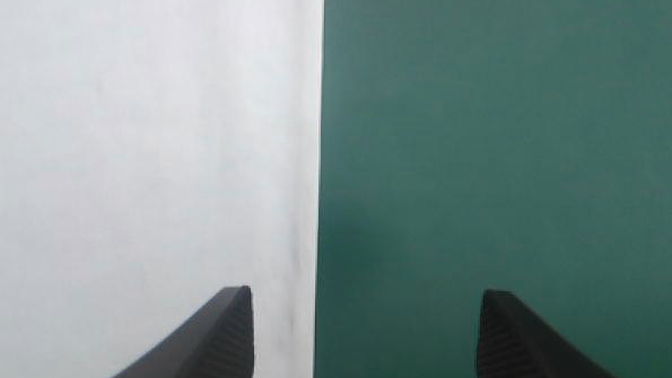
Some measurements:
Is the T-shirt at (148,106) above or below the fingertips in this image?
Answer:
Above
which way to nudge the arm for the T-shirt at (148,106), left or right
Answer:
Left
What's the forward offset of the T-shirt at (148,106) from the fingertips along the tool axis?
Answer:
132 mm
